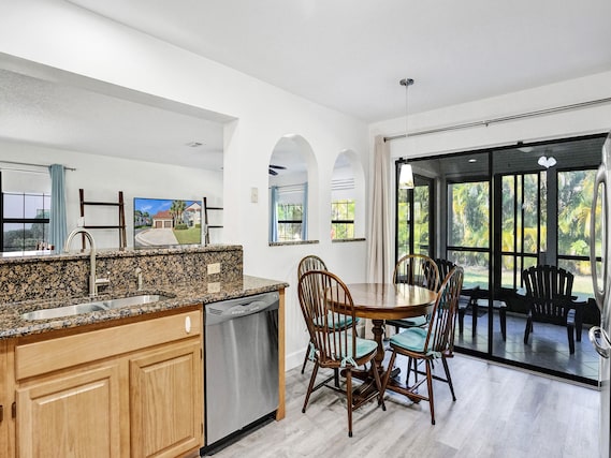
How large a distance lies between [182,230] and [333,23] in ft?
6.69

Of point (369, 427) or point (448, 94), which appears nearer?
point (369, 427)

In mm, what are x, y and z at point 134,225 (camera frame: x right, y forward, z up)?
(-3031, 6348, 57)

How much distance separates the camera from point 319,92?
3.27 metres

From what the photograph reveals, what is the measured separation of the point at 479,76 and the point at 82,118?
4.02 meters

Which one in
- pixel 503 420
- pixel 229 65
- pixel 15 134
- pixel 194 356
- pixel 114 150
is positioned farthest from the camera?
pixel 114 150

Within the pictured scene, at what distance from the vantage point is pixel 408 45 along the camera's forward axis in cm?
240

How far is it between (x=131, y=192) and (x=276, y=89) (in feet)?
14.1

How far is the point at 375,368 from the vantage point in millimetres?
2555

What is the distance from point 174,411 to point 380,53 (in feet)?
8.63

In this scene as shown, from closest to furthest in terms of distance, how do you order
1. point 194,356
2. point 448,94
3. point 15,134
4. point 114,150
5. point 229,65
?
point 194,356, point 229,65, point 448,94, point 15,134, point 114,150

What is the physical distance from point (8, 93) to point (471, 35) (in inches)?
151

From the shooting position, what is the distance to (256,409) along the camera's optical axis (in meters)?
2.23

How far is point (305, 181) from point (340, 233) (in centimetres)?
177

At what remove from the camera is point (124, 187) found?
20.4 ft

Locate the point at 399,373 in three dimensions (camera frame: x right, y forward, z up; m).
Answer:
(0.84, 3.06, -1.28)

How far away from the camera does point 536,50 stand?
2430 mm

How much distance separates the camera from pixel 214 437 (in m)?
2.04

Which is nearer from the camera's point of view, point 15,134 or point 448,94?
point 448,94

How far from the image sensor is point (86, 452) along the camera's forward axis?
1.58m

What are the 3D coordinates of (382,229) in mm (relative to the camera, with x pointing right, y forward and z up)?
(892, 3994, 0)

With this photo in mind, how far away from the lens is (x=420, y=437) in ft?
7.05

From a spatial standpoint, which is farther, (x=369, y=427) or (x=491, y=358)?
(x=491, y=358)
